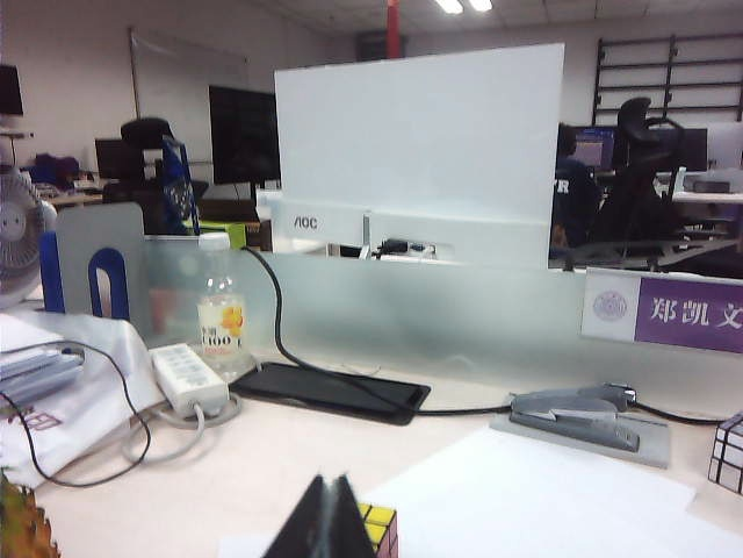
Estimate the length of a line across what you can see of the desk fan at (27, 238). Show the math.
Actual size ≈ 20.3 cm
Endpoints: (27, 179), (27, 294)
Size in the image = 294 − 179 = 115 px
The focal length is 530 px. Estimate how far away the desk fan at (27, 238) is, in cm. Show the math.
Depth = focal length × actual size / size in the image = 530 × 20.3 / 115 = 93.6 cm
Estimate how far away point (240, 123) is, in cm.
483.6
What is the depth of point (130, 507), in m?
0.478
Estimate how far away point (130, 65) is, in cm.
469.2
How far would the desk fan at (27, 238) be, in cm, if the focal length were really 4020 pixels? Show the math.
Depth = focal length × actual size / size in the image = 4020 × 20.3 / 115 = 709.6 cm
